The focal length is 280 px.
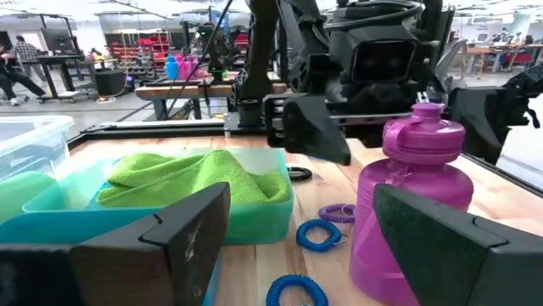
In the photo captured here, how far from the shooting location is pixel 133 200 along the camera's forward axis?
0.327m

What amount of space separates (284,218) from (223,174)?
8.6 centimetres

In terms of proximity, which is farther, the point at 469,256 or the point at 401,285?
the point at 401,285

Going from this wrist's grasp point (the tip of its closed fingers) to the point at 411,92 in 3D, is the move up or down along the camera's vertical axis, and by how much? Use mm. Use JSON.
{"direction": "up", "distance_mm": 78}

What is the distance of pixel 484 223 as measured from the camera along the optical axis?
2.55 inches

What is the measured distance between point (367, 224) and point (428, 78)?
145mm

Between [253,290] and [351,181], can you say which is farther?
[351,181]

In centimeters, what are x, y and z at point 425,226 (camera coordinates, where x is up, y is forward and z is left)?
(-1.9, 7.5, -4.1)

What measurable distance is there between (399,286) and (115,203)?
0.310m

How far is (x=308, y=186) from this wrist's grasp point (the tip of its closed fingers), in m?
0.333

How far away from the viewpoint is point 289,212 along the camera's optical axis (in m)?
0.289

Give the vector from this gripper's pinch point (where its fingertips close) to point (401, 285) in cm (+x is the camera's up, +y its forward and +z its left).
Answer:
(-8.4, 11.0, -9.3)

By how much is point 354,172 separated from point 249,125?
325 millimetres

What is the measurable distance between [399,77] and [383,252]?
0.149 m

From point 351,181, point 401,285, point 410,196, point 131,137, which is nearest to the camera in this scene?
point 410,196

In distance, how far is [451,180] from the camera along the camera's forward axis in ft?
0.626

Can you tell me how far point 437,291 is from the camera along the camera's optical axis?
0.236ft

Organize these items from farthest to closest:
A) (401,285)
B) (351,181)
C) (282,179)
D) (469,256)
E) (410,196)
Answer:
(351,181)
(282,179)
(401,285)
(410,196)
(469,256)

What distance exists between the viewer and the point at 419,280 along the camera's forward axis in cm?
7.9

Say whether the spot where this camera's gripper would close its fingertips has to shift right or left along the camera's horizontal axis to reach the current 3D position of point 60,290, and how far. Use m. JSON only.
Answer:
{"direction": "left", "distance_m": 0.043}

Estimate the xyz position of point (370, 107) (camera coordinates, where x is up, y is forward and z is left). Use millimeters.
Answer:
(46, 255, -90)

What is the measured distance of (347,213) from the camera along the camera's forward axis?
1.199 feet

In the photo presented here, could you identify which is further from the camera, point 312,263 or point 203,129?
point 203,129

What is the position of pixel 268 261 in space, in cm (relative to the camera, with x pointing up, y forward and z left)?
(-11.0, 28.9, 0.6)

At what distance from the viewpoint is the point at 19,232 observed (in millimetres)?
279

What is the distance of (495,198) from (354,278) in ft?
0.950

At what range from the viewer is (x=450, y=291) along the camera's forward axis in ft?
0.220
